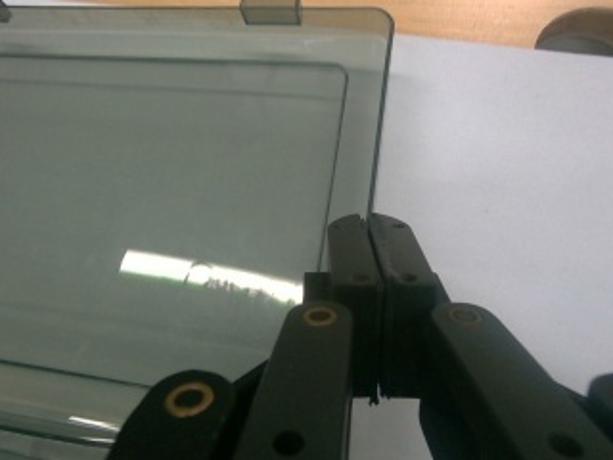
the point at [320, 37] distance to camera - 15.5 centimeters
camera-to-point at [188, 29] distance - 16.8 centimeters
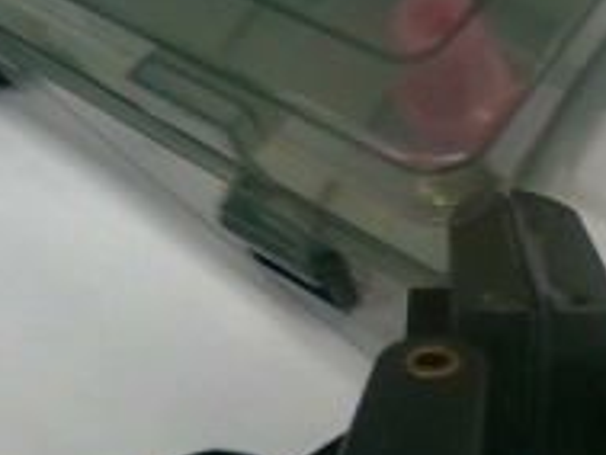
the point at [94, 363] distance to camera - 17.3 centimeters
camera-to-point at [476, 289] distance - 8.0 centimeters
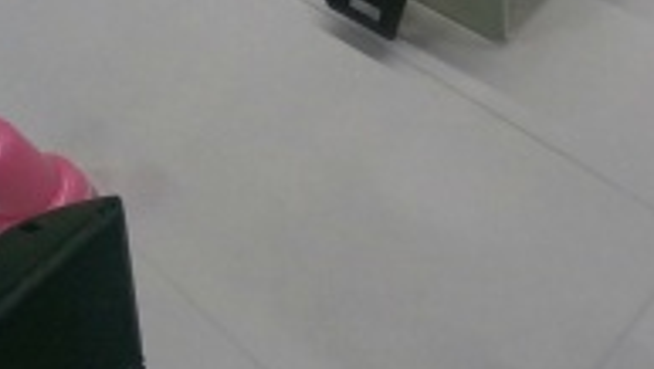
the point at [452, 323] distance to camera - 17.5 centimeters
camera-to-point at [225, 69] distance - 23.6 centimeters
